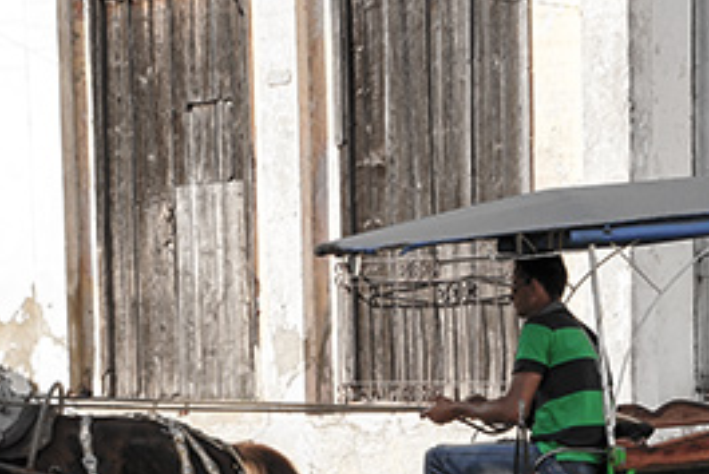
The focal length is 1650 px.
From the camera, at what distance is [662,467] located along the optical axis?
5.26 metres

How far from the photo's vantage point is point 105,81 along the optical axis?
11865 mm

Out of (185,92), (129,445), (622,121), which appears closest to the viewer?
(129,445)

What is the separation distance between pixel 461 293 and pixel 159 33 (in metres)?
3.00

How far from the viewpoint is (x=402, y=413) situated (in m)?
10.3

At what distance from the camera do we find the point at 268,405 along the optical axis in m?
10.8

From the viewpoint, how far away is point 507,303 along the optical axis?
33.0 ft

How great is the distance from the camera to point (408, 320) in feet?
34.4

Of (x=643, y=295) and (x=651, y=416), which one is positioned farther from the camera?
(x=643, y=295)

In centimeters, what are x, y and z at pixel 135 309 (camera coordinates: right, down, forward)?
(-156, 51, 1174)

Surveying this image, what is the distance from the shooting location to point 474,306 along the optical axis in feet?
33.5

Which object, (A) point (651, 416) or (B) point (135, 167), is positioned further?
(B) point (135, 167)

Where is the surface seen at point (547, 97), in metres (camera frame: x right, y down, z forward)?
(1.15, -0.83, 9.97)

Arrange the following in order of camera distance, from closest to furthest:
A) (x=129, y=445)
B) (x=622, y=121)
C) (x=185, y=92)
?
(x=129, y=445)
(x=622, y=121)
(x=185, y=92)

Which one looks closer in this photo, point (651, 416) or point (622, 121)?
point (651, 416)

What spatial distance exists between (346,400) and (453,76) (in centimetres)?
217

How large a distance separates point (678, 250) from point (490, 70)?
1.58m

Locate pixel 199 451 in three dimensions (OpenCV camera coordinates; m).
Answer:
(-0.55, 0.76, 5.80)

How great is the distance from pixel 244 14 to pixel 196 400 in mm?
2658

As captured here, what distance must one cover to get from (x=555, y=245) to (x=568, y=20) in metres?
4.85

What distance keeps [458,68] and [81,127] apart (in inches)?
121

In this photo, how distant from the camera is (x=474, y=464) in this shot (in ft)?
17.7

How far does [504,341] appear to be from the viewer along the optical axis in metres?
10.1
